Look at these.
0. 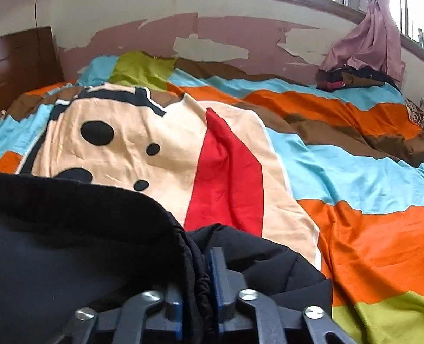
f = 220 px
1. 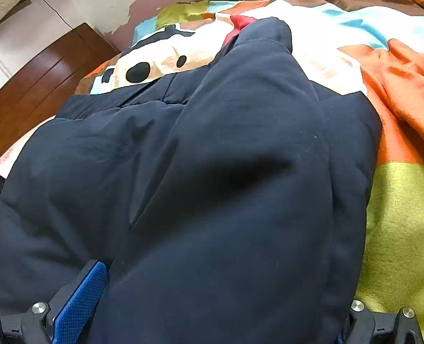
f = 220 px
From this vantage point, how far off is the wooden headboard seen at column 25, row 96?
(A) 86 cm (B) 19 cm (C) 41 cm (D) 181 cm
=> A
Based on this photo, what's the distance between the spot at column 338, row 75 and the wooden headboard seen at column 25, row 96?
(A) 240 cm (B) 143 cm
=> B
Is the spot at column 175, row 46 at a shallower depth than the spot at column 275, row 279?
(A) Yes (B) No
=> B
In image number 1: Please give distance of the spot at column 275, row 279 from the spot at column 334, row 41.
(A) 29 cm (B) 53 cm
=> A
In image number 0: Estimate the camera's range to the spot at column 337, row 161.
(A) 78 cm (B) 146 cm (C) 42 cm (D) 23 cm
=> C
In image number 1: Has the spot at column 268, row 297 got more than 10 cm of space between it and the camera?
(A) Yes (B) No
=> B
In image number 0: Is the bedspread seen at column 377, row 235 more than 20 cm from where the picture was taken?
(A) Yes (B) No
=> A
